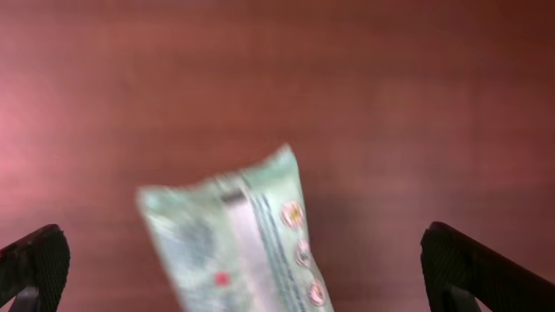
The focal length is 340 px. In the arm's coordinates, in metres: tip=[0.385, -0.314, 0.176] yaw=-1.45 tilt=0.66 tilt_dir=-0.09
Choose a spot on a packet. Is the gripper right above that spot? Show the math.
Packet: at (226, 223)
Going straight down, the gripper lands at: (220, 219)
Gap right in the image ≈ 0.003 m
Gap up in the image ≈ -0.001 m
Image right, in the arm's axes = (cos(yaw), sin(yaw)) = (cos(-1.45), sin(-1.45)) = (0.121, -0.993)
Image up, in the arm's axes = (-sin(yaw), cos(yaw)) = (0.993, 0.121)
Move = gap right × image right + gap up × image up = 0.003 × (0.121, -0.993) + (-0.001) × (0.993, 0.121) = (-0.001, -0.003) m
Goal = tip + move = (0.385, -0.314) + (-0.001, -0.003) = (0.384, -0.317) m
Distance to move = √((-0.001)² + (-0.003)²) = 0.003 m
Lined up (within 0.02 m)? 0.003 < 0.02, so yes
